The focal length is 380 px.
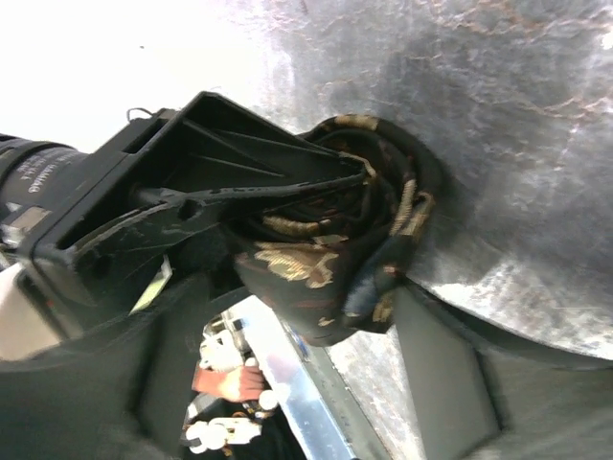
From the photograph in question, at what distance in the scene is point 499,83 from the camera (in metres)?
0.106

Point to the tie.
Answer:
(335, 249)

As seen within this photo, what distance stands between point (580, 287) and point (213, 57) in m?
0.330

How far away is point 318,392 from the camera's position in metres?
0.445

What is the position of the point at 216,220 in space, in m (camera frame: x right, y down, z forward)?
(-0.032, -0.004, 0.137)

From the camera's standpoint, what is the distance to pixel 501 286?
0.135 meters

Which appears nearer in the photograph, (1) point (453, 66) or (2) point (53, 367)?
(2) point (53, 367)

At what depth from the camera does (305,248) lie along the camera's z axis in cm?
13.3

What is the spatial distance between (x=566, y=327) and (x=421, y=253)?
6.4cm

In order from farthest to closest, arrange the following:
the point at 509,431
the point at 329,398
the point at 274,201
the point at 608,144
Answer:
the point at 329,398 > the point at 274,201 > the point at 608,144 > the point at 509,431

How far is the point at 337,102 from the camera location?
0.607 ft

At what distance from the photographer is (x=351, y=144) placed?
160 millimetres

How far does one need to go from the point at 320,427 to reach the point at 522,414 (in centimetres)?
53.4

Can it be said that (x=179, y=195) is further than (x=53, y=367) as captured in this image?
Yes

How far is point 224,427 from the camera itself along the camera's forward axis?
2.741ft

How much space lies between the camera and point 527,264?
4.78 inches

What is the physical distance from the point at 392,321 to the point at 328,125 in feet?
0.285

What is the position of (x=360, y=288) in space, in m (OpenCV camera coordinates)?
(0.021, 0.022, 0.141)
